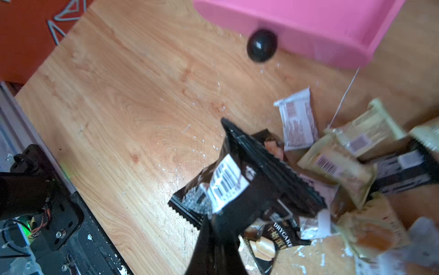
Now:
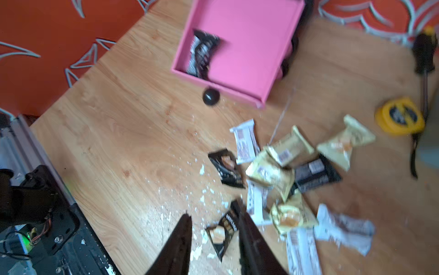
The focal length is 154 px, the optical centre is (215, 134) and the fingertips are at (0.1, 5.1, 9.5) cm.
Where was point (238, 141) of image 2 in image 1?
[287, 119]
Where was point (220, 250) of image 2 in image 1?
[267, 269]
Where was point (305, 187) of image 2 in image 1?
[391, 189]
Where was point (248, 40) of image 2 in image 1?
out of view
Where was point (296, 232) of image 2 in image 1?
[380, 254]
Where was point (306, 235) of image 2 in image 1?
[393, 256]
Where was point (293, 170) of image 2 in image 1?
[376, 165]
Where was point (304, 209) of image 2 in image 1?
[395, 222]
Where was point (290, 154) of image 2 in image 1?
[369, 140]
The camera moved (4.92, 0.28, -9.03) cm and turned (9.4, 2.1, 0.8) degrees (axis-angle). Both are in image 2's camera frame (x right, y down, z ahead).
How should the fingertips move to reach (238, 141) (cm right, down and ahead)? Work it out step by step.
Match in image 1: (287, 119)
Lens distortion: small
Corrected for the turn = (287, 119) rotated by (-9.4, -2.1, -0.8) degrees = (280, 143)
Shift in x = 280 - 238 = 42 px
Pixels from centre = 280 - 215 = 65 px
Depth = (focal length * move right - pixels from centre * move ahead) / shift = (154 * 4.92 - 65 * (-9.03)) / 42 = (757.68 - (-586.95)) / 42 = 1344.63 / 42 = 32.0 cm
Right of the camera ≈ 4.8 cm
Down from the camera ≈ 1.3 cm
Offset = (right, down, depth) - fingertips = (4.8, 1.3, 32.0) - (0.1, 5.1, 9.5) = (4.7, -3.8, 22.5) cm
Is that point where the fingertips would close? no
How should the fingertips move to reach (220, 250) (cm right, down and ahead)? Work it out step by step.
Match in image 1: (267, 269)
Lens distortion: small
Corrected for the turn = (267, 269) rotated by (-9.4, -2.1, -0.8) degrees = (272, 318)
Shift in y = 318 - 250 = 68 px
Pixels from centre = 318 - 134 = 184 px
Depth = (focal length * move down - pixels from centre * move ahead) / shift = (154 * 0.28 - 184 * (-9.03)) / 68 = (43.12 - (-1661.52)) / 68 = 1704.64 / 68 = 25.1 cm
Right of the camera ≈ 0.9 cm
Down from the camera ≈ 17.7 cm
Offset = (right, down, depth) - fingertips = (0.9, 17.7, 25.1) - (0.1, 5.1, 9.5) = (0.8, 12.6, 15.6) cm
Is that point where the fingertips would close? no
